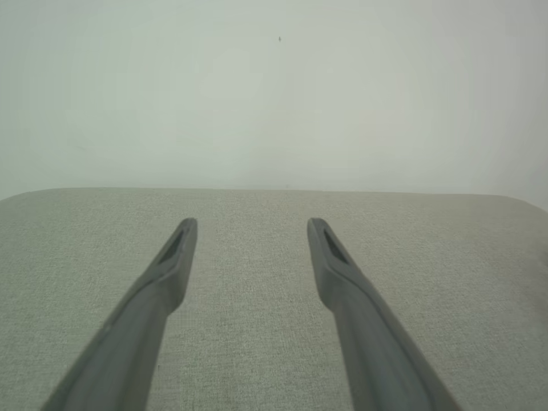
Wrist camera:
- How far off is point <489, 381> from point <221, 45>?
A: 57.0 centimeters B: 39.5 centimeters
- A
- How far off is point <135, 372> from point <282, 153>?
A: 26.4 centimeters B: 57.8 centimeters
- B
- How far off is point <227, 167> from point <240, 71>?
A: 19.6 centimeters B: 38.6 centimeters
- A
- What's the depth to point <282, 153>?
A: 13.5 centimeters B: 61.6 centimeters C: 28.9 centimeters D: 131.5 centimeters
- B
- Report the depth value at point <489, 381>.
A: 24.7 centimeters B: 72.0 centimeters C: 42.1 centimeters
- A
